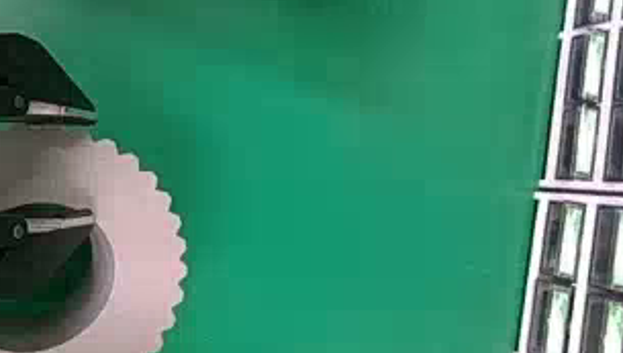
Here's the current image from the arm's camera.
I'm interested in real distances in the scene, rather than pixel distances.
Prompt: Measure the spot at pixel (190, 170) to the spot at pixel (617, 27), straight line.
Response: 43.8 cm

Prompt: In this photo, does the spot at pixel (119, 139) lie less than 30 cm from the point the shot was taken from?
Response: yes

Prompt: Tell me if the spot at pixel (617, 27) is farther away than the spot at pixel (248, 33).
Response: yes

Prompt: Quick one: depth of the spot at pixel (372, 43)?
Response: 33.1 cm

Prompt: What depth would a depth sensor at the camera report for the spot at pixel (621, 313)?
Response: 39.3 cm

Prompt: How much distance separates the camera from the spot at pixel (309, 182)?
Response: 29.8 cm

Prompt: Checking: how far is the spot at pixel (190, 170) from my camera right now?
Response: 24.6 cm

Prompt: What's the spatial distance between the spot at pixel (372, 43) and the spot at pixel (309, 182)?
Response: 11.7 cm

